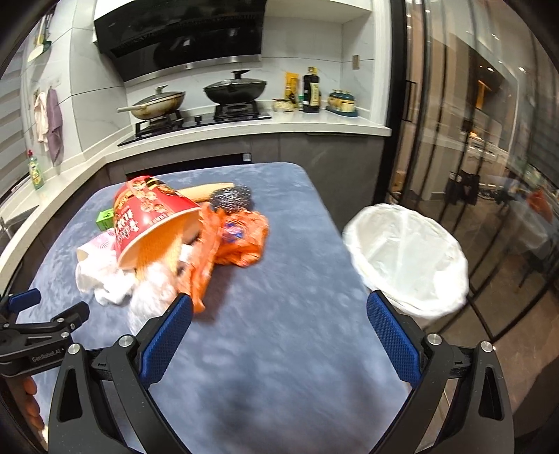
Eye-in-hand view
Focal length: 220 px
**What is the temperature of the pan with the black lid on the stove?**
The temperature of the pan cannot be determined from the photo.

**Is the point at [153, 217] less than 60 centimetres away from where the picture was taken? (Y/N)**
Y

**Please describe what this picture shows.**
The picture shows a kitchen with a pile of packaging and other items on a dark grey table, a white-lined bin beside it, pans on a stove behind it, and black and blue gripper parts in the foreground.

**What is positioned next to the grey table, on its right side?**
A round bin with a white liner is next to the table.

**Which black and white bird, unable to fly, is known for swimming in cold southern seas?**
The penguin.

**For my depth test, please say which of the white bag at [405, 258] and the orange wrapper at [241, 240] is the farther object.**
The white bag

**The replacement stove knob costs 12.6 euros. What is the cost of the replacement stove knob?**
The replacement stove knob costs 12.6 euros.

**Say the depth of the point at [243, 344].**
21.3 centimetres

